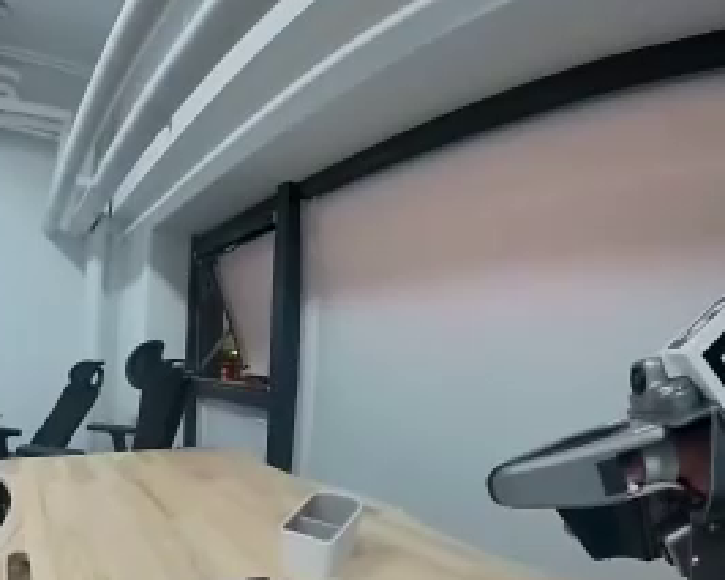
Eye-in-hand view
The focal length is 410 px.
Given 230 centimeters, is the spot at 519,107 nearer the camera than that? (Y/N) Y
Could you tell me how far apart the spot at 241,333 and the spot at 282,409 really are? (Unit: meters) 0.724 meters
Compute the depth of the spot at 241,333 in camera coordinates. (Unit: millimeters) 2198 millimeters
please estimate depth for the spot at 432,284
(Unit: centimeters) 132.1 centimeters
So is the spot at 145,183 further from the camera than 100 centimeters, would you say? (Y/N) Y
